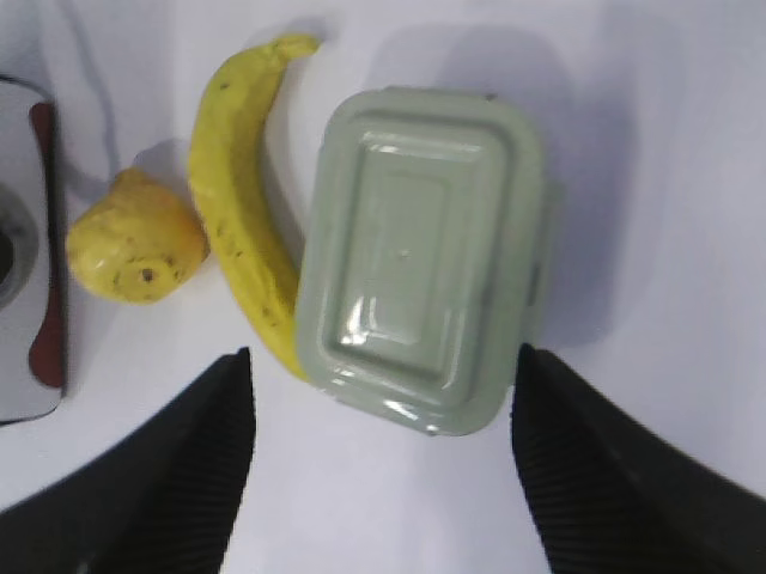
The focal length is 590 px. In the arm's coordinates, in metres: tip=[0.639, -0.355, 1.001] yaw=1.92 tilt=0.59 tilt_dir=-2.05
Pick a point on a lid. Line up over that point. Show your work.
Lid: at (421, 260)
Where the gripper would land: (499, 329)
Gap right in the image ≈ -0.032 m
Gap up in the image ≈ 0.026 m
Image right, in the arm's axes = (cos(yaw), sin(yaw)) = (cos(1.92), sin(1.92)) = (-0.342, 0.940)
Image up, in the arm's axes = (-sin(yaw), cos(yaw)) = (-0.940, -0.342)
Move = gap right * image right + gap up * image up = -0.032 * (-0.342, 0.940) + 0.026 * (-0.940, -0.342) = (-0.013, -0.039) m
Goal = tip + move = (0.639, -0.355) + (-0.013, -0.039) = (0.626, -0.394) m
Length of the move = sqrt((-0.013)^2 + (-0.039)^2) = 0.041 m
Lined up before the move (within 0.02 m)? 0.041 >= 0.02, so no
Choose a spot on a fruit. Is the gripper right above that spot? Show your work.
Fruit: at (139, 242)
Where the gripper would land: (499, 329)
Gap right in the image ≈ -0.198 m
Gap up in the image ≈ 0.038 m
Image right, in the arm's axes = (cos(yaw), sin(yaw)) = (cos(1.92), sin(1.92)) = (-0.342, 0.940)
Image up, in the arm's axes = (-sin(yaw), cos(yaw)) = (-0.940, -0.342)
Move = gap right * image right + gap up * image up = -0.198 * (-0.342, 0.940) + 0.038 * (-0.940, -0.342) = (0.032, -0.199) m
Goal = tip + move = (0.639, -0.355) + (0.032, -0.199) = (0.671, -0.554) m
Length of the move = sqrt(0.032^2 + (-0.199)^2) = 0.202 m
Lined up (within 0.02 m)? 0.202 >= 0.02, so no
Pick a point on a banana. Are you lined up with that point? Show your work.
Banana: at (237, 98)
Where the gripper would land: (499, 329)
Gap right in the image ≈ -0.149 m
Gap up in the image ≈ 0.116 m
Image right, in the arm's axes = (cos(yaw), sin(yaw)) = (cos(1.92), sin(1.92)) = (-0.342, 0.940)
Image up, in the arm's axes = (-sin(yaw), cos(yaw)) = (-0.940, -0.342)
Move = gap right * image right + gap up * image up = -0.149 * (-0.342, 0.940) + 0.116 * (-0.940, -0.342) = (-0.058, -0.180) m
Goal = tip + move = (0.639, -0.355) + (-0.058, -0.180) = (0.581, -0.535) m
Length of the move = sqrt((-0.058)^2 + (-0.180)^2) = 0.189 m
Lined up (within 0.02 m)? 0.189 >= 0.02, so no
